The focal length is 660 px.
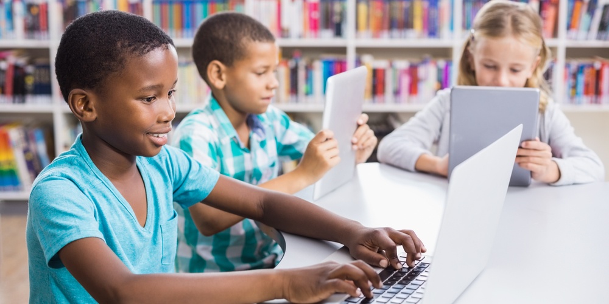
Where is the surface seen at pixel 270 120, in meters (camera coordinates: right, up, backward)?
(-0.09, 0.09, -1.81)

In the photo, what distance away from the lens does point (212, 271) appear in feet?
5.27

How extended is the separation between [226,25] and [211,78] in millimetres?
145

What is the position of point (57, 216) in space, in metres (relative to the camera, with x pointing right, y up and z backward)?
(-0.34, -0.09, -0.91)

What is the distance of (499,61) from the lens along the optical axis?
5.70 feet

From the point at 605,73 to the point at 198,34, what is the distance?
7.79 ft

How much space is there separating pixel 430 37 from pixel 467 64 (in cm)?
146

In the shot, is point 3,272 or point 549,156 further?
point 3,272

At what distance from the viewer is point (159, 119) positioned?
105cm

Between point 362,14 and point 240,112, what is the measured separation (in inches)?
71.3

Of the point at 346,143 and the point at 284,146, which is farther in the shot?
the point at 284,146

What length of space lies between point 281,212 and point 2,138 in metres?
2.70

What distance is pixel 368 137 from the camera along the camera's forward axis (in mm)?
1630

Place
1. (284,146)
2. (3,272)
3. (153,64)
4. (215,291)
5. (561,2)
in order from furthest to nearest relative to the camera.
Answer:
(561,2) > (3,272) > (284,146) > (153,64) > (215,291)

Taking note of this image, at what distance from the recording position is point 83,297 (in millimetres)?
1026

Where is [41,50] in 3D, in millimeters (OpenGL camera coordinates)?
(-1487, 574, -3727)

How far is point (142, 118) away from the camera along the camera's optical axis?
3.38 feet

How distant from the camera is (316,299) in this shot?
86 centimetres

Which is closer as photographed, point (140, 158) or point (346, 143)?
point (140, 158)

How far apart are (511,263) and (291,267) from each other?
0.37 meters

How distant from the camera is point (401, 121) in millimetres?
3646

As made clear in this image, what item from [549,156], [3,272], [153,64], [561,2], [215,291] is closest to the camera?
[215,291]

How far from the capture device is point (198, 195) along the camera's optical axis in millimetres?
1262
